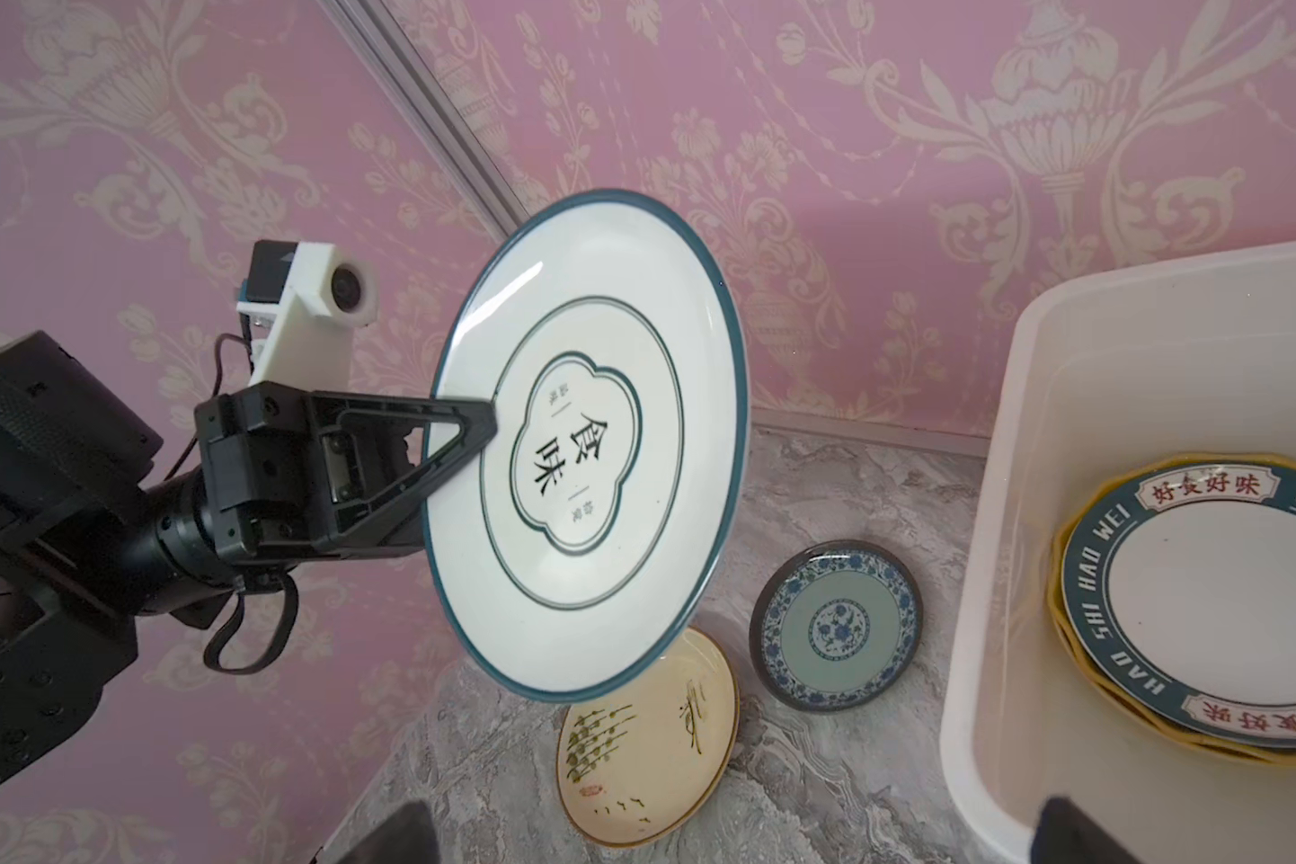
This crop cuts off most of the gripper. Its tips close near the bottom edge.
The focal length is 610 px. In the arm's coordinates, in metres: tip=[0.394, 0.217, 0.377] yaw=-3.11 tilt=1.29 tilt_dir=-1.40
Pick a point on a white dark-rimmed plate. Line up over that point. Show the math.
White dark-rimmed plate: pixel (578, 527)
Spot straight below the gripper: below the image
Error right in the image ≈ -0.080 m
Error up in the image ≈ 0.123 m
Image right, in the arm's axes = (cos(yaw), sin(yaw)) = (cos(-3.11), sin(-3.11)) = (-1.000, -0.032)
Image up, in the arm's axes = (-sin(yaw), cos(yaw)) = (0.032, -1.000)
Move = error right × image right + error up × image up = -0.080 × (-1.000, -0.032) + 0.123 × (0.032, -1.000) = (0.084, -0.120) m
New position = tip + move = (0.394, 0.217) + (0.084, -0.120) = (0.478, 0.097) m
Distance to move = √(0.084² + (-0.120)²) = 0.146 m
Lined up before moving (within 0.02 m)? 0.146 ≥ 0.02, so no
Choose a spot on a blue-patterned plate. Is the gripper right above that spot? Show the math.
Blue-patterned plate: pixel (836, 624)
Spot straight below the gripper: below the image
Error right in the image ≈ -0.058 m
Error up in the image ≈ 0.264 m
Image right, in the arm's axes = (cos(yaw), sin(yaw)) = (cos(-3.11), sin(-3.11)) = (-1.000, -0.032)
Image up, in the arm's axes = (-sin(yaw), cos(yaw)) = (0.032, -1.000)
Move = error right × image right + error up × image up = -0.058 × (-1.000, -0.032) + 0.264 × (0.032, -1.000) = (0.066, -0.262) m
New position = tip + move = (0.394, 0.217) + (0.066, -0.262) = (0.460, -0.045) m
Distance to move = √(0.066² + (-0.262)²) = 0.270 m
Lined up (within 0.02 m)? 0.270 ≥ 0.02, so no
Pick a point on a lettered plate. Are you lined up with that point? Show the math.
Lettered plate: pixel (1256, 601)
Spot straight below the gripper: below the image
Error right in the image ≈ 0.208 m
Error up in the image ≈ 0.183 m
Image right, in the arm's axes = (cos(yaw), sin(yaw)) = (cos(-3.11), sin(-3.11)) = (-1.000, -0.032)
Image up, in the arm's axes = (-sin(yaw), cos(yaw)) = (0.032, -1.000)
Move = error right × image right + error up × image up = 0.208 × (-1.000, -0.032) + 0.183 × (0.032, -1.000) = (-0.202, -0.190) m
New position = tip + move = (0.394, 0.217) + (-0.202, -0.190) = (0.192, 0.027) m
Distance to move = √((-0.202)² + (-0.190)²) = 0.277 m
Lined up (within 0.02 m)? 0.277 ≥ 0.02, so no
